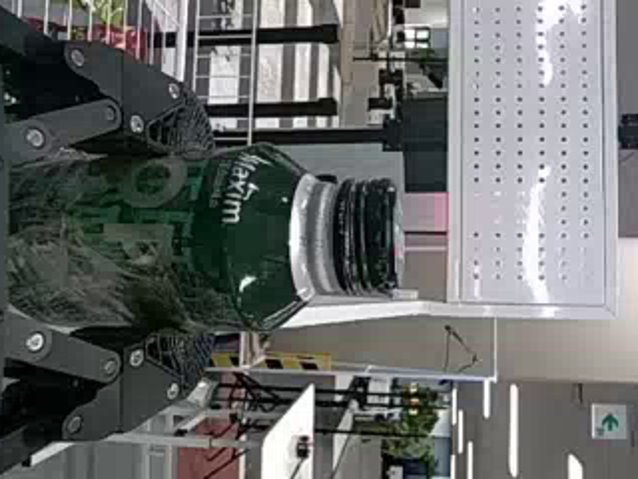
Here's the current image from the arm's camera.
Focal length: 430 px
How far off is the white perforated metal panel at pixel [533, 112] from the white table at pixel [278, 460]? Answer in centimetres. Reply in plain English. It comes to 126.8 cm.
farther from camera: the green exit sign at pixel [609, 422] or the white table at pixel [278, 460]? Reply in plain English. The green exit sign is deeper.
